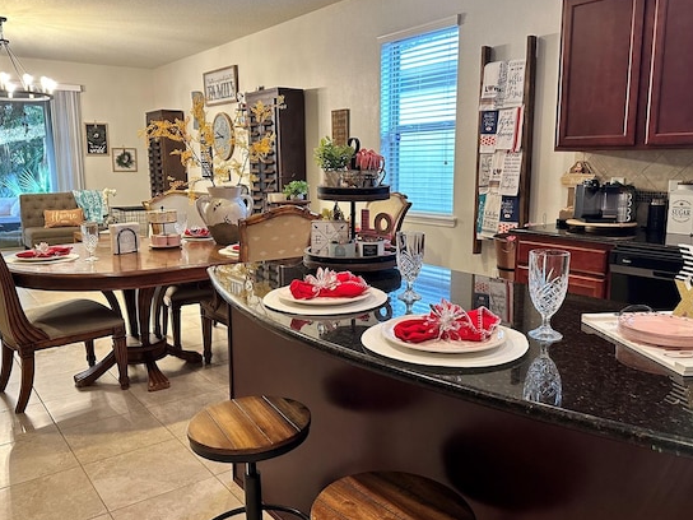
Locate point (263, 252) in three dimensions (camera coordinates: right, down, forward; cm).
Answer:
(-48, -4, 334)

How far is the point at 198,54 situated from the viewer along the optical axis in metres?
7.95

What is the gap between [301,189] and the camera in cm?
544

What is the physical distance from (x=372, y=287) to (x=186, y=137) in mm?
2023

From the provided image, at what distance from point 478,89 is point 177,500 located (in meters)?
3.39

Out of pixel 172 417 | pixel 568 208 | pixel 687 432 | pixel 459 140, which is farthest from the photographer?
pixel 459 140

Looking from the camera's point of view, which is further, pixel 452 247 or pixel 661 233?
pixel 452 247

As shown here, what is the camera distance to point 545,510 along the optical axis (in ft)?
3.94

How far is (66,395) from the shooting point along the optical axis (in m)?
3.31

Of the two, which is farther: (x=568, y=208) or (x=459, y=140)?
(x=459, y=140)

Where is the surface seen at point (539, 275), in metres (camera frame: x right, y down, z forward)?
(0.43, 0.04, 1.28)

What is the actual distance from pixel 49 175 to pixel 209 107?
3.09 meters

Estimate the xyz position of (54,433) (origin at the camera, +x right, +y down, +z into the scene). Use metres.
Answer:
(-1.44, 0.86, 2.84)

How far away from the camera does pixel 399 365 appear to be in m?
1.14

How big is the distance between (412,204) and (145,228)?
3.51 metres

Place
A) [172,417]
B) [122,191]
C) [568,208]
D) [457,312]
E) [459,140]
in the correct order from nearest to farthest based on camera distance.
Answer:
[457,312] < [172,417] < [568,208] < [459,140] < [122,191]

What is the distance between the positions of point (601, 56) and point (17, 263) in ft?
11.3

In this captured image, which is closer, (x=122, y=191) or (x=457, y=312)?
(x=457, y=312)

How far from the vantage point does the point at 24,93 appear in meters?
6.61

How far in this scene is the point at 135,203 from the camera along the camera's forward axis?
960 cm

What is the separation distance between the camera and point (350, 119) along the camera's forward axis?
5490 millimetres

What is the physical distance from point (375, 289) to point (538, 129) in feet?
8.56

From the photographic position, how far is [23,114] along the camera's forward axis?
8672 mm
